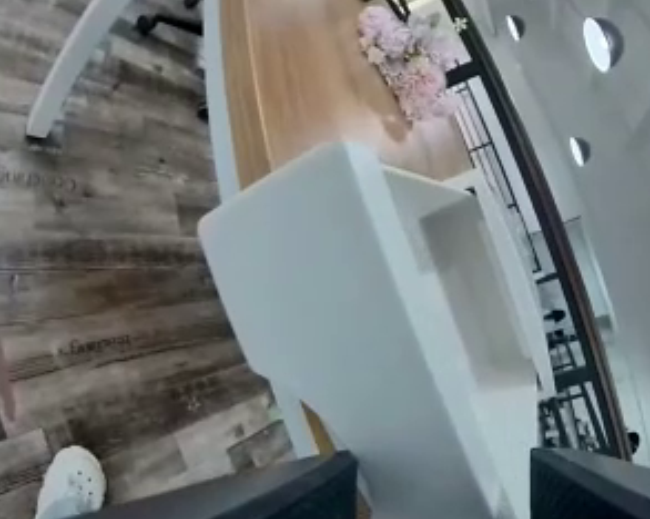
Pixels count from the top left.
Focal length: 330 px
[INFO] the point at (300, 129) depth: 21 centimeters
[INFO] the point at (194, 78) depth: 127 centimeters
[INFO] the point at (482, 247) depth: 23 centimeters
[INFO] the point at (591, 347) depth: 87 centimeters
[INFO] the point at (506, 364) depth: 22 centimeters
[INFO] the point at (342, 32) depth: 35 centimeters
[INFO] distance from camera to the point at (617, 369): 465 centimeters
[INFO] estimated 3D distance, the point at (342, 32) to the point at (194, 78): 115 centimeters
